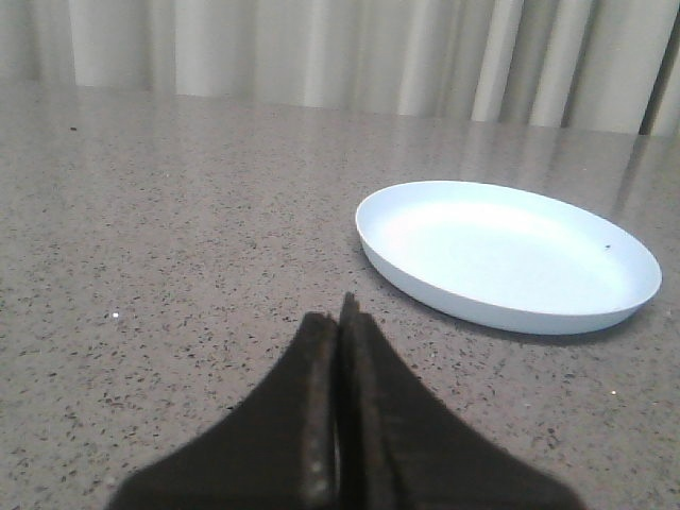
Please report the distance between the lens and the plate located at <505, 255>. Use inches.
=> 13.8 inches.
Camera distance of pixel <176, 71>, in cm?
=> 72.2 centimetres.
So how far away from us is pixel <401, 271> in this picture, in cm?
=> 28.3 centimetres.
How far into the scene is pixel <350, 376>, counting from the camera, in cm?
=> 9.8 centimetres.
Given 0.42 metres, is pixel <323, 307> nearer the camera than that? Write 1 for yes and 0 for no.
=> 1
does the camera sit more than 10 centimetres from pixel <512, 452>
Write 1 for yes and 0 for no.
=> 1
